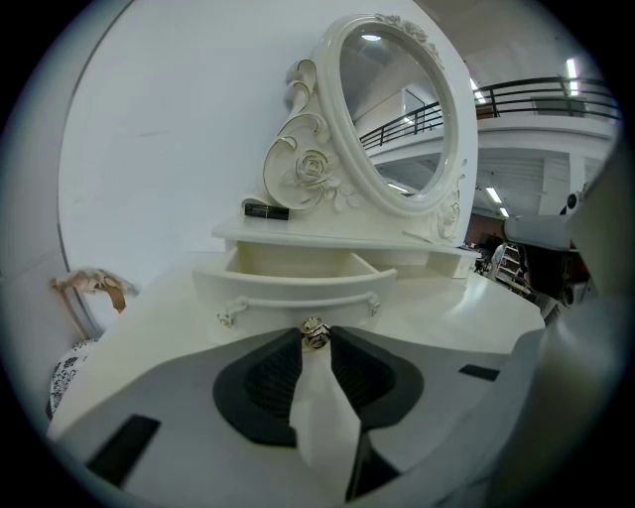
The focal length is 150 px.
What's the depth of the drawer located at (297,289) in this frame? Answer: The drawer located at (297,289) sits about 10.4 centimeters away.
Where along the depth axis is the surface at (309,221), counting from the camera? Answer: Depth: 28.0 centimeters.
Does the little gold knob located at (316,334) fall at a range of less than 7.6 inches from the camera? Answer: yes
